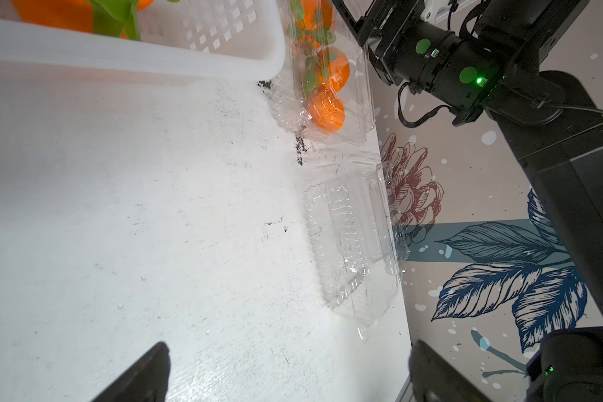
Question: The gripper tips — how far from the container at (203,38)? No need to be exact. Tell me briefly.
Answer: Approximately 26 cm.

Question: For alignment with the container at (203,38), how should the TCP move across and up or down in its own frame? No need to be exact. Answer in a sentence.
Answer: Move 8 cm to the left and 12 cm up.

